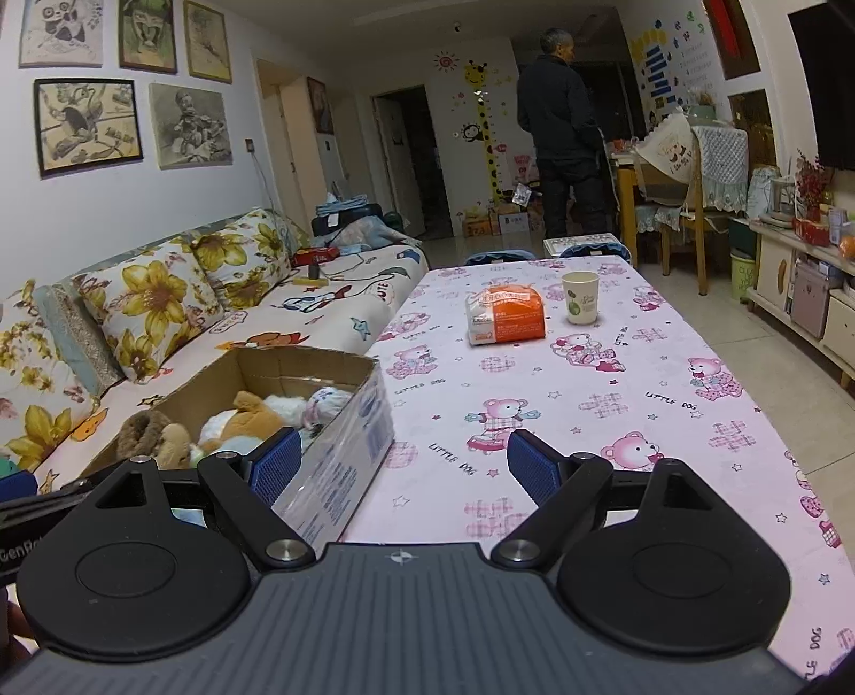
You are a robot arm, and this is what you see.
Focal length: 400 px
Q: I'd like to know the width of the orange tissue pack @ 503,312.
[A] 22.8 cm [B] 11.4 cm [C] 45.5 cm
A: [B]
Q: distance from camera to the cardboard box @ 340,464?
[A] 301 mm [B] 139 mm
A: [A]
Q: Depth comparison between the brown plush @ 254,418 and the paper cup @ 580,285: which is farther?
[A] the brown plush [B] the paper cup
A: [B]
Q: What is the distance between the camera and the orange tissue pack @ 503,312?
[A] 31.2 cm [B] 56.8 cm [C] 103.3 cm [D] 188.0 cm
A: [B]
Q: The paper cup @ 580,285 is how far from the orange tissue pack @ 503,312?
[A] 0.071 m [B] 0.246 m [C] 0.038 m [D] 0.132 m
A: [D]
